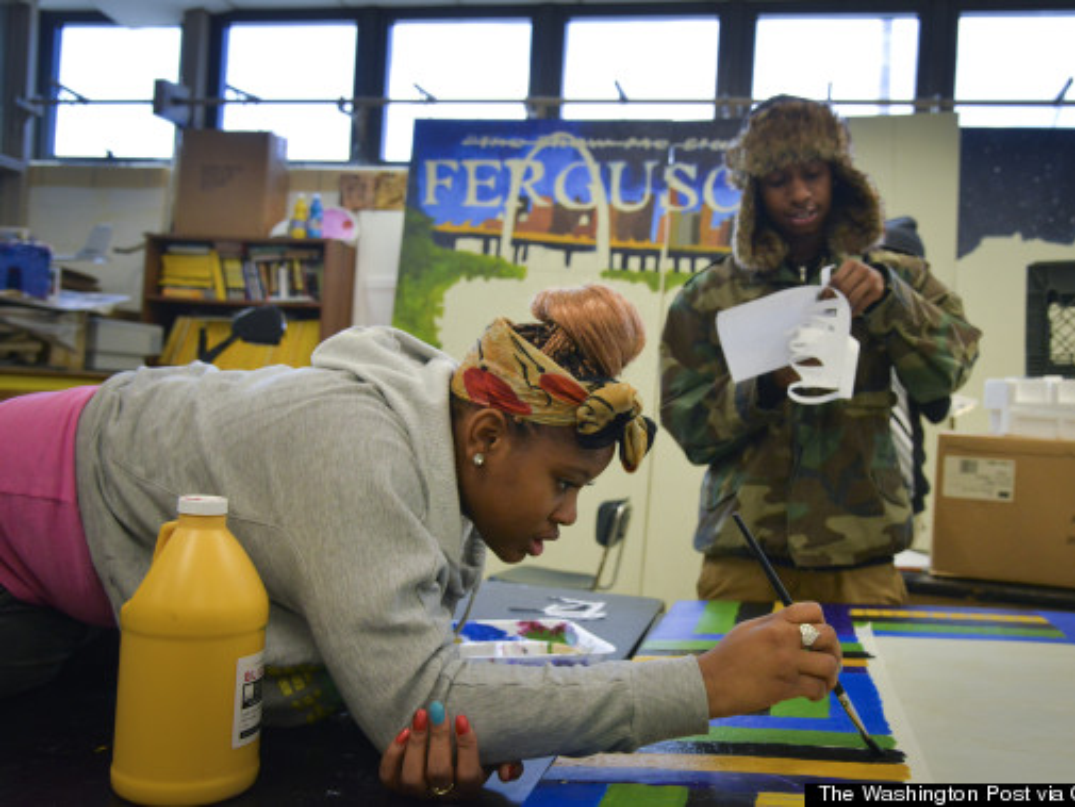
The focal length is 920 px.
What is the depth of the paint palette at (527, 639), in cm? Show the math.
Opposite edges: (460, 645), (614, 646)
Physical size: about 21.6 cm
Apparent size = sqrt((614 - 460)^2 + (646 - 645)^2) = 154 px
Distance from the camera = focal length * physical size / apparent size = 920 * 21.6 / 154 = 129.0 cm
